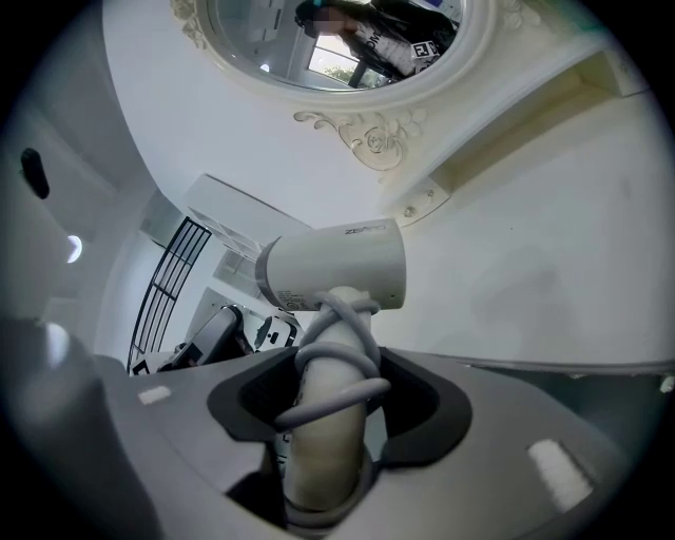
Prompt: If I'm looking through this camera, how far away is the white plastic hair dryer @ (338, 270)? [centimeters] Digits only.
Response: 10.5

Prompt: Is it the case that the point at (359, 231) is closer to the camera than the point at (216, 255)? Yes or no?
Response: yes

Prompt: What's the depth to the point at (348, 300)? [centimeters] Digits only.
Response: 9.9

Prompt: Quick check: how far is the point at (216, 255) from the white plastic hair dryer @ (338, 270)? [centimeters] Digits only.
Response: 342.0

